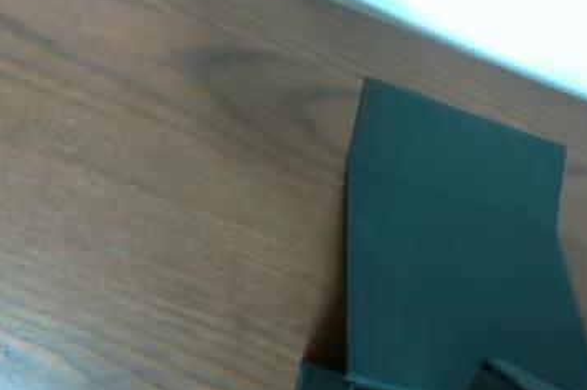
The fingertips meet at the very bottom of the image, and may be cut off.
1. Gripper needs to go left or right to reach the lid at x=458, y=283?
Right
2. How far forward, along the gripper's axis, is the lid at x=458, y=283 from the tips of the jaws?
Roughly 26 cm
